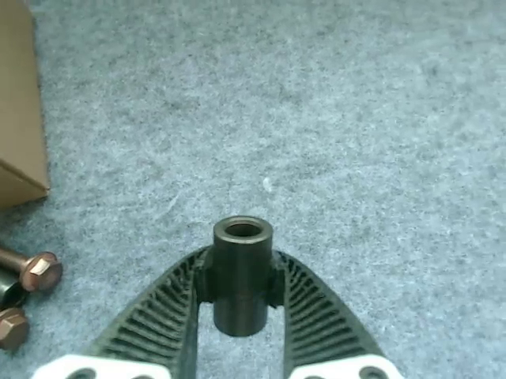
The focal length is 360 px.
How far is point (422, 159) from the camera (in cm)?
20.6
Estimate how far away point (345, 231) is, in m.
0.193
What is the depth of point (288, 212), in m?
0.198
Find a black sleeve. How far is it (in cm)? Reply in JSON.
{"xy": [241, 245], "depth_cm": 10.3}
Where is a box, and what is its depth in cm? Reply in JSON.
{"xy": [16, 103], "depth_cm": 19.8}
